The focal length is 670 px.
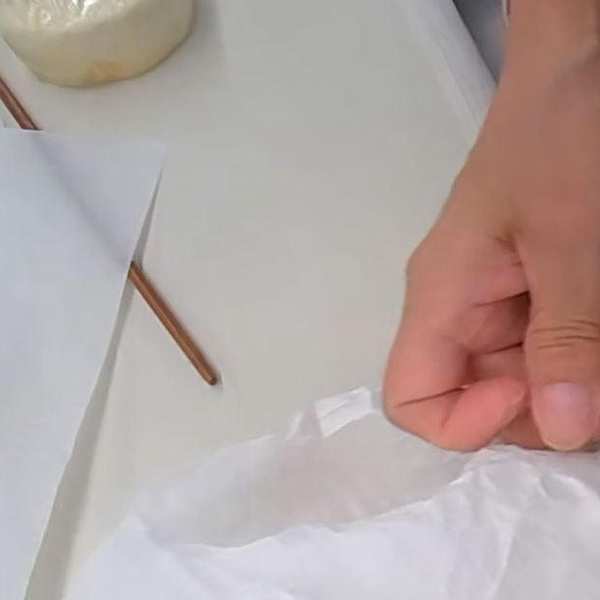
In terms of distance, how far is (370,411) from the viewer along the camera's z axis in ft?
0.685

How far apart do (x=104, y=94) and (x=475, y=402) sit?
0.833ft

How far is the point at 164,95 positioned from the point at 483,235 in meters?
0.211

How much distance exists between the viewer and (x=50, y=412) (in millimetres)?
253

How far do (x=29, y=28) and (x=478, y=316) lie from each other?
0.849 ft

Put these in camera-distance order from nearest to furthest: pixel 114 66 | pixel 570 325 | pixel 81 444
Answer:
pixel 570 325
pixel 81 444
pixel 114 66

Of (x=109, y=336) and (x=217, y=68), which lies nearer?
(x=109, y=336)

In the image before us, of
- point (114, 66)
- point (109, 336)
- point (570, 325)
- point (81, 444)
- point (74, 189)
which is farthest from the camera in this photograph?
point (114, 66)

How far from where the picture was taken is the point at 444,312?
6.92 inches

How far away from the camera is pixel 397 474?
0.691 feet

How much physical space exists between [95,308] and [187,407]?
2.44 inches

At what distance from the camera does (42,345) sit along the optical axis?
0.885 feet

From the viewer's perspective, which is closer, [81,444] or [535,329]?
[535,329]

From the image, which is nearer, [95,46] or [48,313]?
[48,313]

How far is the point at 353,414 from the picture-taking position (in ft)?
0.689

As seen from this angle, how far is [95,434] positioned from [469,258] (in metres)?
0.152

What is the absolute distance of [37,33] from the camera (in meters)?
0.315

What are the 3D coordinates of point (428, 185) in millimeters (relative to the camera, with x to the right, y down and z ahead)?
(59, -53, 301)

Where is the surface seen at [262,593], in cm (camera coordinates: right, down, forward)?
(-0.8, 6.3, 14.8)

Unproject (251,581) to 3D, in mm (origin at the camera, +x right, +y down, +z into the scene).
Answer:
(-10, 61, 150)

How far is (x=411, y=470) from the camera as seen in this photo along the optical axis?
0.211m

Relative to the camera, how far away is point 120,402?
25.5 cm
